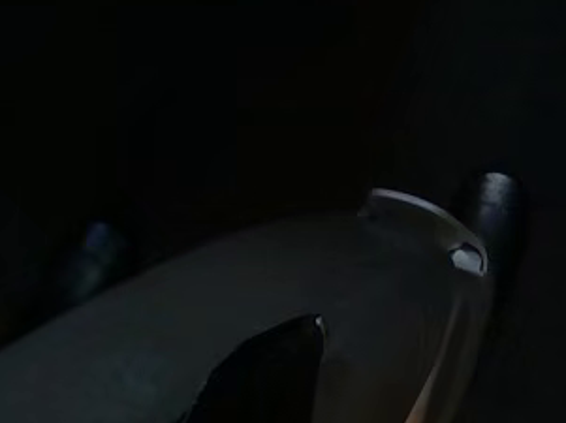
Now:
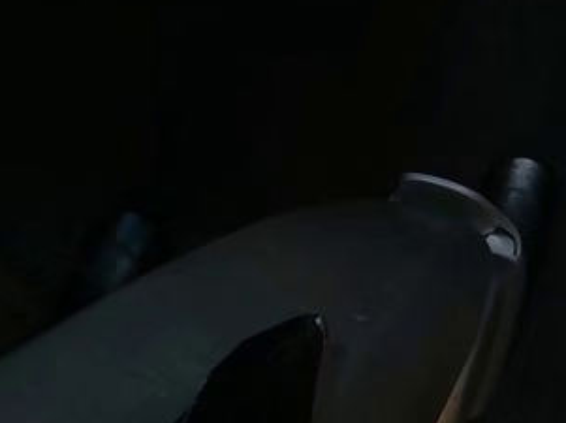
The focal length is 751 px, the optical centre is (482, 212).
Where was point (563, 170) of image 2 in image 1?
[532, 185]
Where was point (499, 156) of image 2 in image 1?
[470, 171]
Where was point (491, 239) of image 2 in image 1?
[458, 255]
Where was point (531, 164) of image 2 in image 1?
[503, 179]
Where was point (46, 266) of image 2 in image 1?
[11, 276]
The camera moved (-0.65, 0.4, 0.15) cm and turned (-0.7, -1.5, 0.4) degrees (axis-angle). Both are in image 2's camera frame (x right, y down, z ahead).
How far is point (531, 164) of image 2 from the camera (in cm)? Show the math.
In image 1: (503, 179)
Lens distortion: small
Corrected for the turn = (503, 179) rotated by (0.7, 1.5, -0.4) degrees = (522, 170)
Shift in x = 522 - 531 = -9 px, too small to triangulate
Depth by eye ≈ 58.7 cm
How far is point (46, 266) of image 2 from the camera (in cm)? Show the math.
In image 1: (11, 276)
Lens distortion: too large to triangulate
Depth by eye ≈ 63.2 cm
